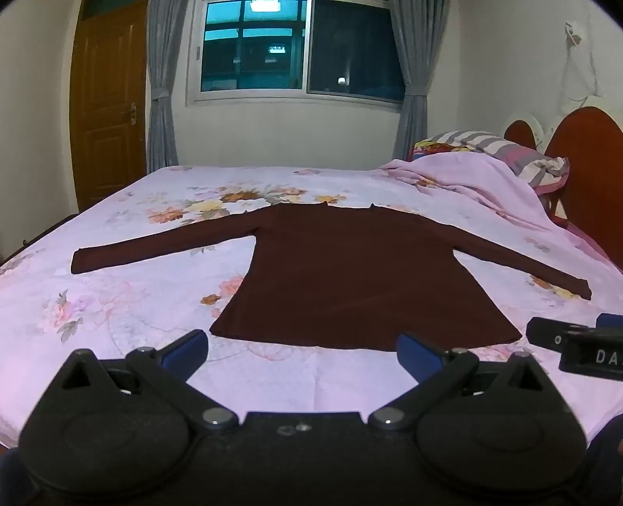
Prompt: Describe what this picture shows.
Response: A dark brown long-sleeved top lies on a bed with a pale pink floral sheet in a bedroom, with black gripper parts in the foreground.

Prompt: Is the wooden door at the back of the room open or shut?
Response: Shut

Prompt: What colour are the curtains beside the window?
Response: Grey

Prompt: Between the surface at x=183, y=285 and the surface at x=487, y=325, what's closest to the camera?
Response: the surface at x=487, y=325

